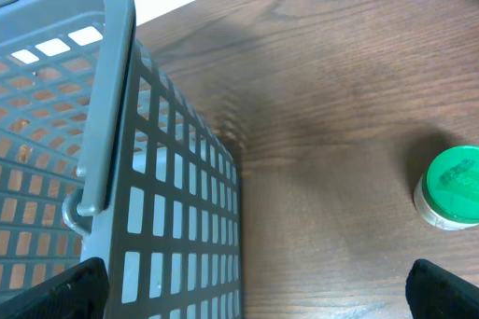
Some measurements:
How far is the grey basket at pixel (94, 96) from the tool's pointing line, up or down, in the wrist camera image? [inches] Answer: Up by 1.6 inches.
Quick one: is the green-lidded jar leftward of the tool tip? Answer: No.
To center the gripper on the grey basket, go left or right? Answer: Left.
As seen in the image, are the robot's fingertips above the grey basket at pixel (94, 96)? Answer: No.
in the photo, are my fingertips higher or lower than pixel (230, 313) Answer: Higher.
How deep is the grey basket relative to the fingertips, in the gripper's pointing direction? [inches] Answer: 2.8 inches.
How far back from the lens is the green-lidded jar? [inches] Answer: 9.8 inches.
